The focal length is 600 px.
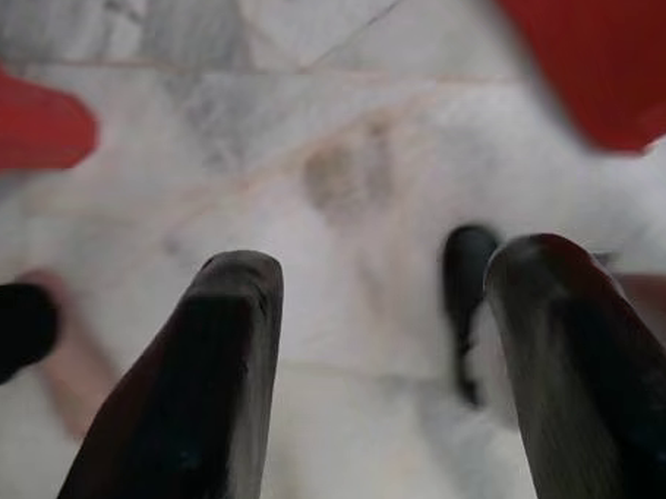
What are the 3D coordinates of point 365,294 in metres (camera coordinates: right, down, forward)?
(0.034, 0.047, 0.622)

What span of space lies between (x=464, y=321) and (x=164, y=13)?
0.451 meters

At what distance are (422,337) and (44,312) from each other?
0.373 m

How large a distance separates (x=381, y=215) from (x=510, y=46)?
0.212 metres

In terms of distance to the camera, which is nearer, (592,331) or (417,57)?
(592,331)

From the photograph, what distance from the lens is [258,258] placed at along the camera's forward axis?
9.7cm

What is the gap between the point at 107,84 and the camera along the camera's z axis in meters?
0.647

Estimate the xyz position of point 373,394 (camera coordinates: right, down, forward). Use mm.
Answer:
(43, 153, 629)

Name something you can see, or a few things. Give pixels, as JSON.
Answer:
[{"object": "red pillow", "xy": [634, 6]}]

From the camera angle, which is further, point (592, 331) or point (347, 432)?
point (347, 432)

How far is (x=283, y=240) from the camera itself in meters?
0.630

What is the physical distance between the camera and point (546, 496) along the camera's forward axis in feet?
0.275

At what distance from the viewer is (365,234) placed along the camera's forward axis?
0.617 meters

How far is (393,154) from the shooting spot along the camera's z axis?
60.6cm

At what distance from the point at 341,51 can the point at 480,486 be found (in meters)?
0.476

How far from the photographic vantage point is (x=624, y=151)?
567mm

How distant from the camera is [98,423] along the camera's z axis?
0.063 meters
